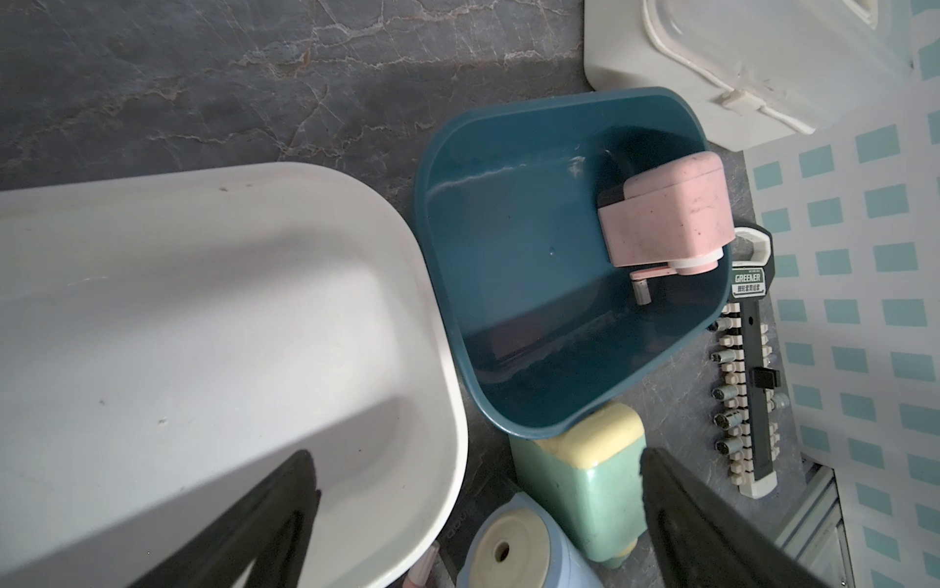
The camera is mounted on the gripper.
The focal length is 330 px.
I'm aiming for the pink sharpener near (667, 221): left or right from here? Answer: Right
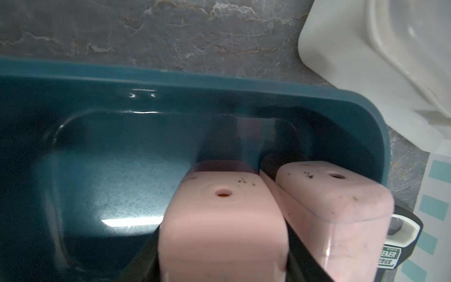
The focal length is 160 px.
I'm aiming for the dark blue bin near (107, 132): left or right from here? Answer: Left
